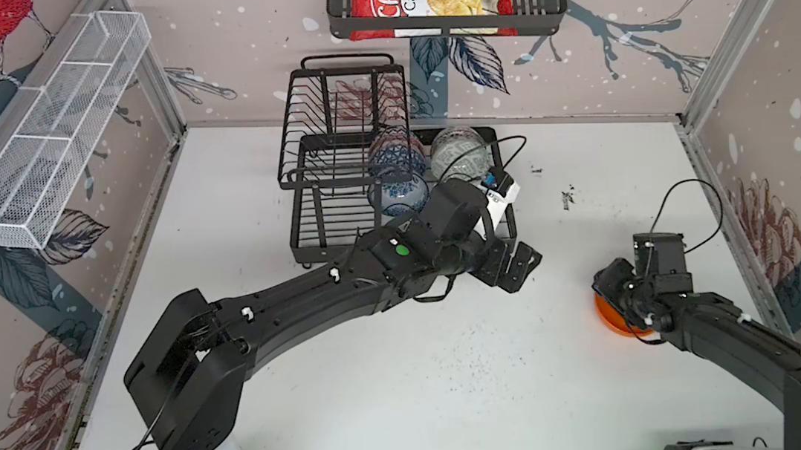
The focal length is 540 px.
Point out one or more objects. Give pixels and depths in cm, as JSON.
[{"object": "white wire mesh shelf", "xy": [27, 185], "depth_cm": 73.0}]
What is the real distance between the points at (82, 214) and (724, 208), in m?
1.261
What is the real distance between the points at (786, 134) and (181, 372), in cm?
101.9
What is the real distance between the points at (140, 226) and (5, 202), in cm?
42.6
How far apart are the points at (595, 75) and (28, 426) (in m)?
1.220
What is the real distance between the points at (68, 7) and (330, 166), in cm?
53.2
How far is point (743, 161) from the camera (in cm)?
112.3
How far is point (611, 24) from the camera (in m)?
1.122
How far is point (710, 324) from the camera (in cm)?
60.7
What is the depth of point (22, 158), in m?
0.750
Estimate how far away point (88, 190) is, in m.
0.970
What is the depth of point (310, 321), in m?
0.517
